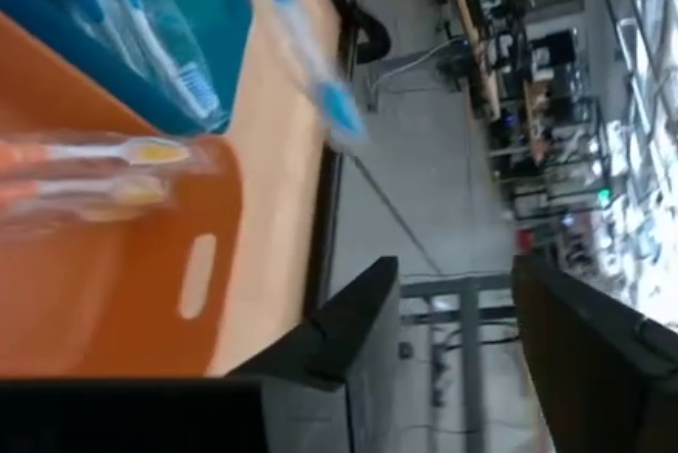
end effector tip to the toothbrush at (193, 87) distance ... 9.0 in
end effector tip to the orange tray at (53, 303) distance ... 9.3 in
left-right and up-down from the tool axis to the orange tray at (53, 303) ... 7.4 in to the left and 3.3 in down
